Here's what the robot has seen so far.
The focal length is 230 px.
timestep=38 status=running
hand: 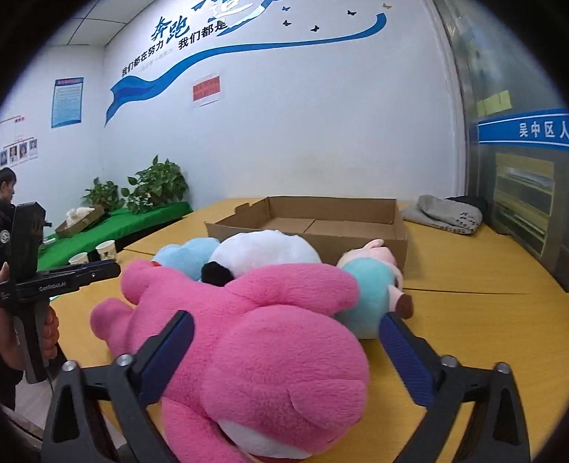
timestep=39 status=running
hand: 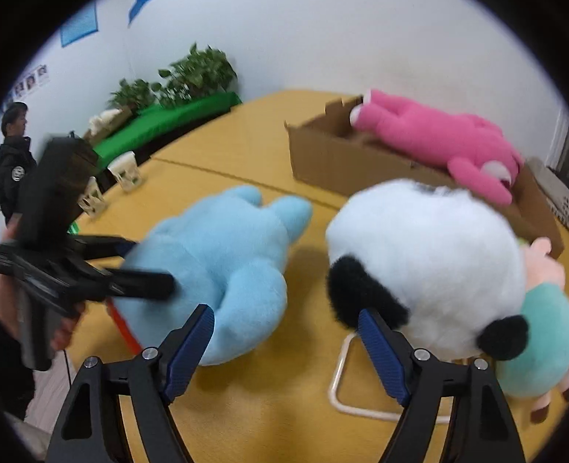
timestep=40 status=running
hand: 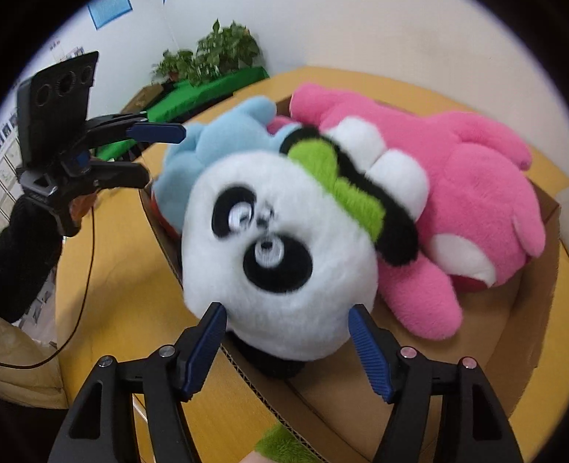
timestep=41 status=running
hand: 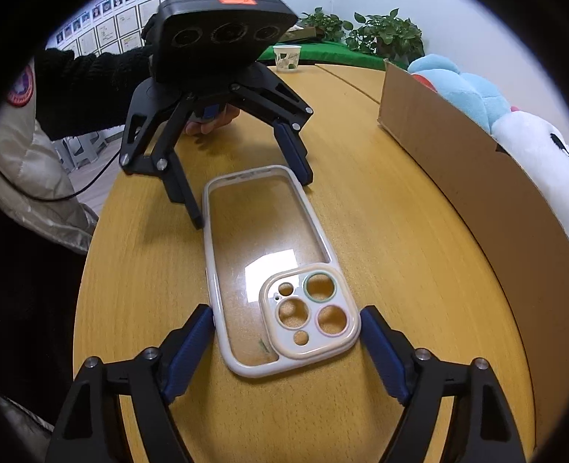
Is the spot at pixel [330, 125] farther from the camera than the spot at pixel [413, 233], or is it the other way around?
The spot at pixel [330, 125] lies farther out.
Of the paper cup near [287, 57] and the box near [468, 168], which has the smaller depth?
The nearer one is the box.
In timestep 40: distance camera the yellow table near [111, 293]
Its depth is about 11.2 inches.
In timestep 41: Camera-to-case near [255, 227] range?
5.9 inches.
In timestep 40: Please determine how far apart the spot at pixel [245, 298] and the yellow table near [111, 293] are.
Estimated: 12.5 inches.
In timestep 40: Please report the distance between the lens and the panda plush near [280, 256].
Around 4.7 inches.
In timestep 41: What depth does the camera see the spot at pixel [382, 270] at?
About 5.0 inches.
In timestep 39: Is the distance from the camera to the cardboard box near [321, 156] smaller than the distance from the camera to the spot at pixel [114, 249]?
No.
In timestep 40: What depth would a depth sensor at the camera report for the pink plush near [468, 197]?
I'd say 5.2 inches.
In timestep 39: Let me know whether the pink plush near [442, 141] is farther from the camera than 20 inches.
No.
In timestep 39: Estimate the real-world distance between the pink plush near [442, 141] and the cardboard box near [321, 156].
roughly 9.4 inches
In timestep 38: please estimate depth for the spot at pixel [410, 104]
33.6 inches from the camera.
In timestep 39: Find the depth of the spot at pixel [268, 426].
It's about 5.4 inches away.
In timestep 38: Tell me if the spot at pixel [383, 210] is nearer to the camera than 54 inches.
Yes.
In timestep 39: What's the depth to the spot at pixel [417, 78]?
25.4 inches or so.
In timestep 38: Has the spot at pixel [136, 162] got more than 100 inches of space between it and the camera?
No.
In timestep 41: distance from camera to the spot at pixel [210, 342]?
Depth: 4.0 inches.
